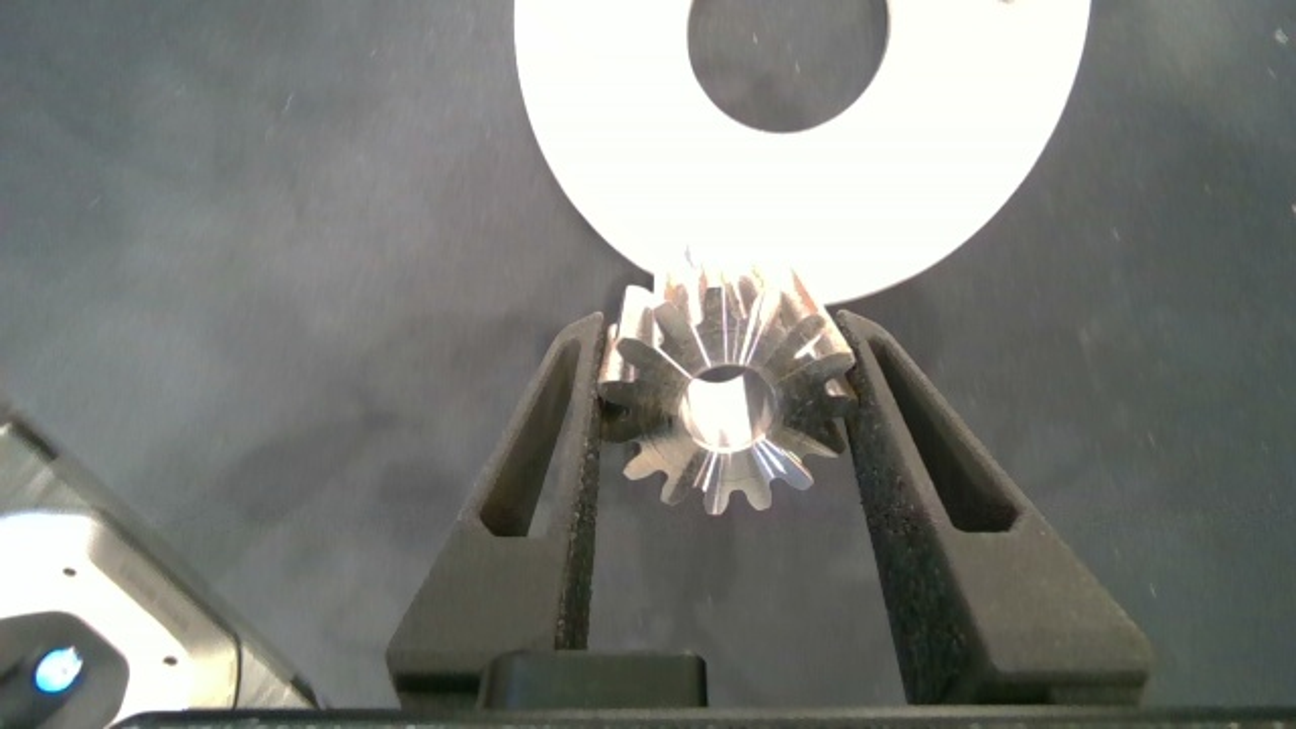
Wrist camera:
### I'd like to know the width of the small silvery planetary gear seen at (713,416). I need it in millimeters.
40 mm.

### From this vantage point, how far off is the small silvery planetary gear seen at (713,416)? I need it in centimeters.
11.5 cm.

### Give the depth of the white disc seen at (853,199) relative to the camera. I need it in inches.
6.5 in.

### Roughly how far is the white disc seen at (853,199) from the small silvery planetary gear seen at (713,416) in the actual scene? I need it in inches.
3.3 in.

